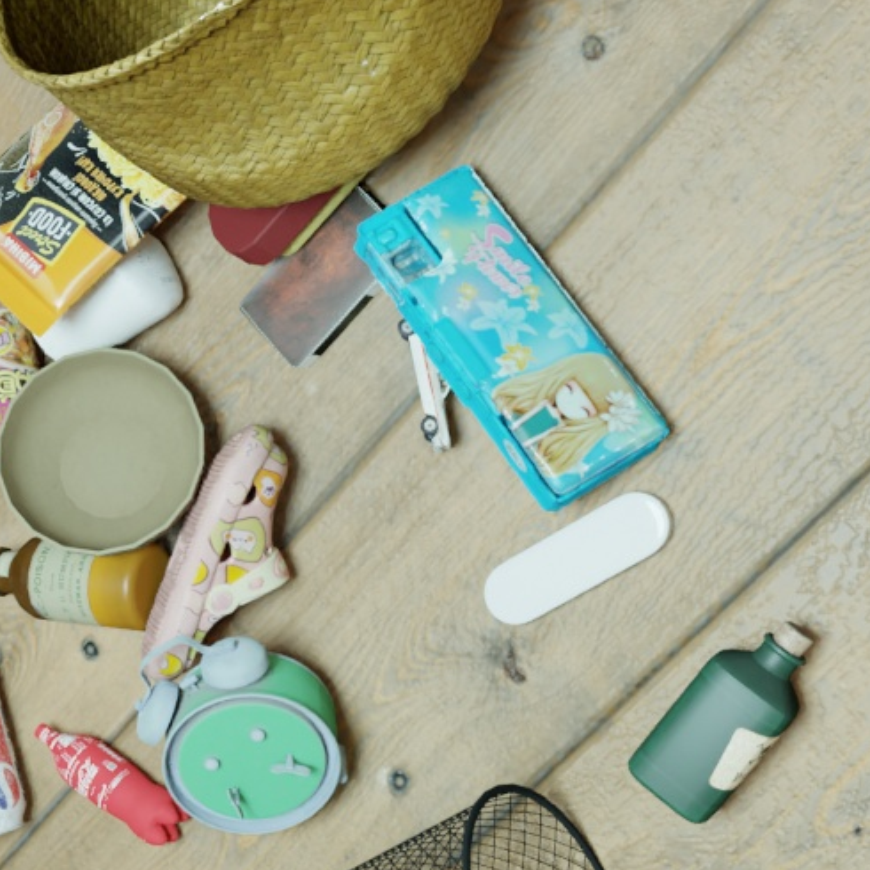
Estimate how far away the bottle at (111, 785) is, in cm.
124.5
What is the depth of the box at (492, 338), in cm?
104.9
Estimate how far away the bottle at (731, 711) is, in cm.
100.4
